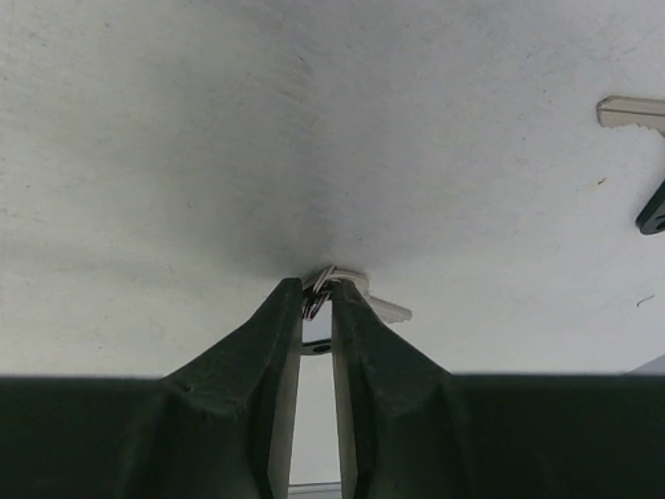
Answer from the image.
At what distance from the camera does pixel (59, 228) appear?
11.5 centimeters
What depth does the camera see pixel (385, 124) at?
11.3 centimeters
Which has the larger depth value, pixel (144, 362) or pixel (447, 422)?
Pixel (144, 362)
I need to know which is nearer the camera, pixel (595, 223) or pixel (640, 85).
Pixel (640, 85)
